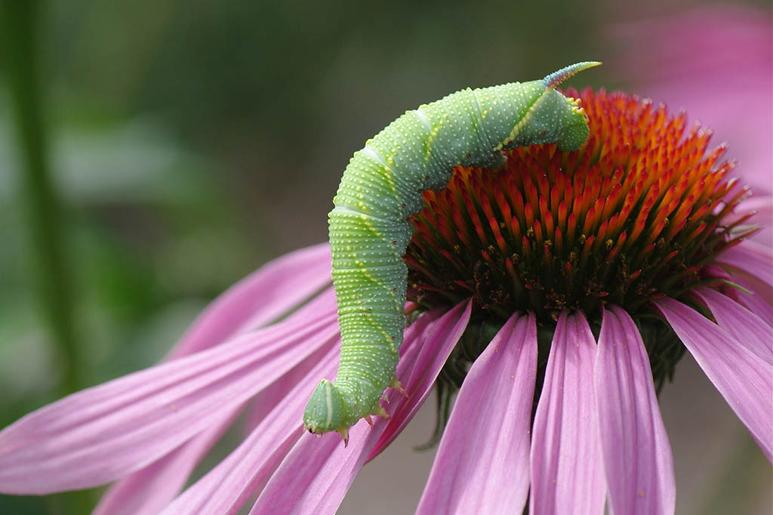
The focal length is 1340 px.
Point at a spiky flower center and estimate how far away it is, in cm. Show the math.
Position in the image: (578, 232)
Endpoints: (414, 300), (730, 167)
Apparent span = sqrt((730 - 414)^2 + (300 - 167)^2) = 343 px
Actual span ≈ 3.6 cm
Distance = focal length * actual span / apparent span = 1340 * 3.6 / 343 = 14.1 cm
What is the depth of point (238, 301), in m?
0.17
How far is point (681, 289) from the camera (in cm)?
14.0
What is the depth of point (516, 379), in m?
0.13
